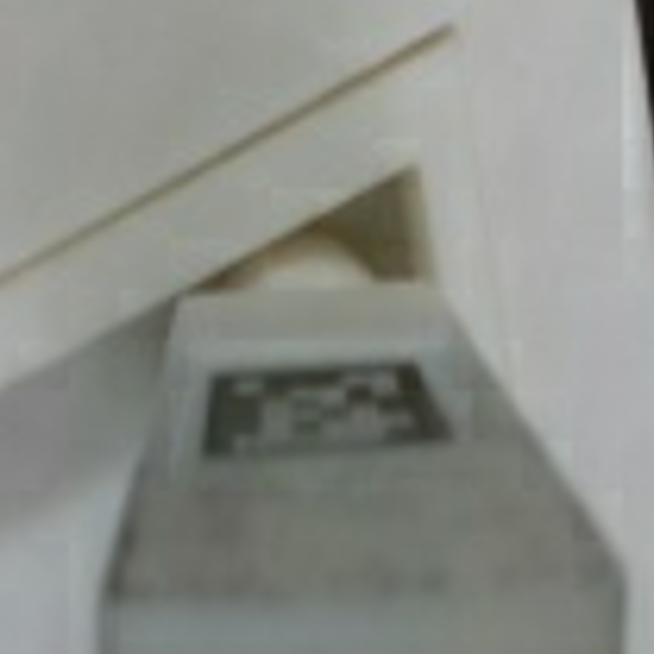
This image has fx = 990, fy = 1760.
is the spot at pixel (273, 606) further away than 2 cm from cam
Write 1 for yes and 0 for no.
1
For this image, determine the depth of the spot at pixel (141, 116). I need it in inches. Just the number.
4.4
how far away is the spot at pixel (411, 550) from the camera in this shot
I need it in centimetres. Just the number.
6.1
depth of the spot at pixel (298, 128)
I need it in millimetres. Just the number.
114
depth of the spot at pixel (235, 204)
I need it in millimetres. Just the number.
115
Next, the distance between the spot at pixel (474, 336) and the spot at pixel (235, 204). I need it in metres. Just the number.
0.030
